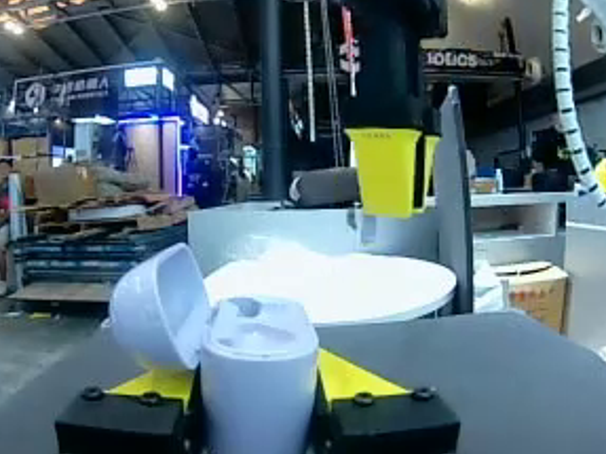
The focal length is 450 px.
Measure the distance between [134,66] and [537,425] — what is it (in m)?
5.78

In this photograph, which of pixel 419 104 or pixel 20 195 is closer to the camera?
pixel 419 104

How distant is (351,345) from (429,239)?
0.87 meters

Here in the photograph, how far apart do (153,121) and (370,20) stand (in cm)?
536.4

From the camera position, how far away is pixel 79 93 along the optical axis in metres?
5.04

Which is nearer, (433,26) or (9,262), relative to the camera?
(433,26)

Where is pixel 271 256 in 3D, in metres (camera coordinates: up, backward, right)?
(-0.093, -1.397, -0.099)

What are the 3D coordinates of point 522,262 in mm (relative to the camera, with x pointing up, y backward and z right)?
(-226, -2323, 1258)

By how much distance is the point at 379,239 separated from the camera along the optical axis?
1.40 metres

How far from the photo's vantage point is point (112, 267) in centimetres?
277.1

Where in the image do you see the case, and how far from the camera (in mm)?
(260, 381), 89 mm

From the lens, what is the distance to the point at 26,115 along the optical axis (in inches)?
189.64

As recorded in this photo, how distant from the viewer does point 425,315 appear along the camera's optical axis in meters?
0.87

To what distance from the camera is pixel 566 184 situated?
2.67 m

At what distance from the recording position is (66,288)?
2.69m

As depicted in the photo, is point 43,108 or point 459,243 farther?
point 43,108

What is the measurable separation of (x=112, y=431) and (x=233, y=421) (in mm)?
29

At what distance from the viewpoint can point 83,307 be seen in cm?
273.1
